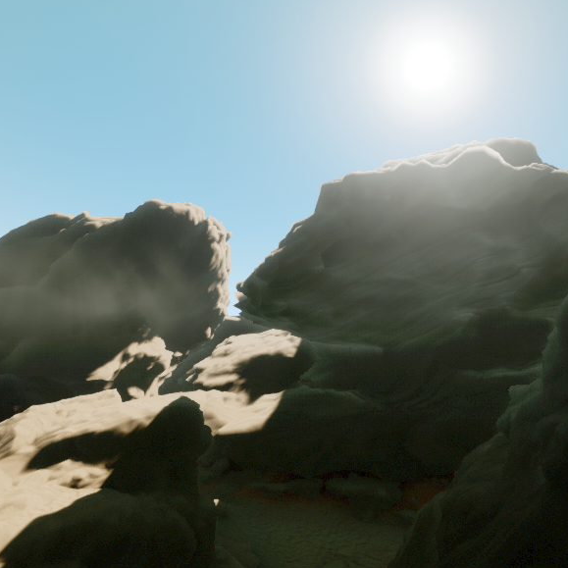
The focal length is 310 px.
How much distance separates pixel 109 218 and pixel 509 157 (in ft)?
177

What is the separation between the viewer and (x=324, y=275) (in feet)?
47.5

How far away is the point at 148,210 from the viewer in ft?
140

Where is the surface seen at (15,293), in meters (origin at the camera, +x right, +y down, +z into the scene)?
(-30.74, 1.16, 37.02)

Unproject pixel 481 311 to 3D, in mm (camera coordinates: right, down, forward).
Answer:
(13228, 1849, 20563)

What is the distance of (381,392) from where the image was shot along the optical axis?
21878mm

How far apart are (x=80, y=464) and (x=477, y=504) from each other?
13291 millimetres

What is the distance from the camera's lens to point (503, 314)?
67.4 feet

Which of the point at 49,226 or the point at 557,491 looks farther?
the point at 49,226

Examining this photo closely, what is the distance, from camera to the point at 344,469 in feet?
75.9

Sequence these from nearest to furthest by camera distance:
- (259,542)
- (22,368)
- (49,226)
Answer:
(259,542)
(22,368)
(49,226)

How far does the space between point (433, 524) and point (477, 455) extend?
2440 mm

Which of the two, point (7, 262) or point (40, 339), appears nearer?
point (40, 339)

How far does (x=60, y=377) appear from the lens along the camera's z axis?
30.5m

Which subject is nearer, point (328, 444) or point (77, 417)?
point (77, 417)

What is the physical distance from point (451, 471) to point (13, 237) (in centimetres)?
6580

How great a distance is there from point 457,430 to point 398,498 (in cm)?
595

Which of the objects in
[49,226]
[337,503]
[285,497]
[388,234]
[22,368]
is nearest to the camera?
[388,234]

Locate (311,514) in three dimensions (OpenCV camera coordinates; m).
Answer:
(1.79, 14.90, 19.97)

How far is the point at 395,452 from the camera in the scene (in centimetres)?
2194

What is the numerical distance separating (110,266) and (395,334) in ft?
110

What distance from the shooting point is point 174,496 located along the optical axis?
1177 cm

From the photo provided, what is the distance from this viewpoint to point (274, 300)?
15333 millimetres
